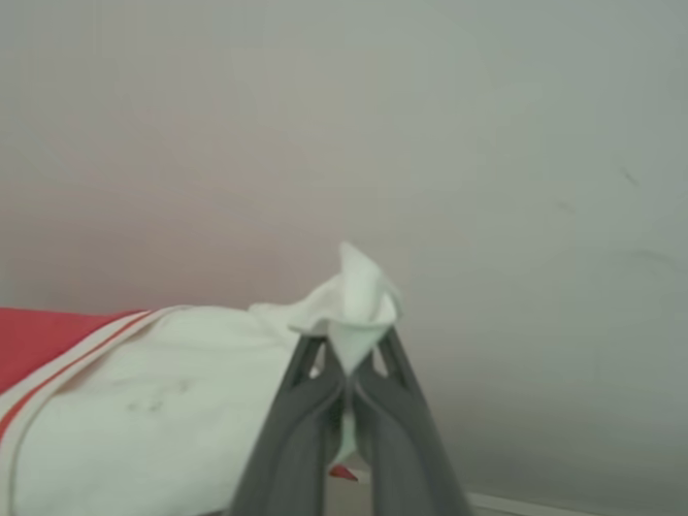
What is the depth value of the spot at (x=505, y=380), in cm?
The spot at (x=505, y=380) sits about 37.9 cm away.

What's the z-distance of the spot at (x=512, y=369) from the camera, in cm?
The depth is 37.4 cm.

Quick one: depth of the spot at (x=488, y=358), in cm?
About 37.5 cm from the camera.

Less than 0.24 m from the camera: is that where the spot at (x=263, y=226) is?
No

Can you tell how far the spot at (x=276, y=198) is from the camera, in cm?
Maybe 32.7 cm.

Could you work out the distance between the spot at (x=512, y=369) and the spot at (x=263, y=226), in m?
approx 0.212 m

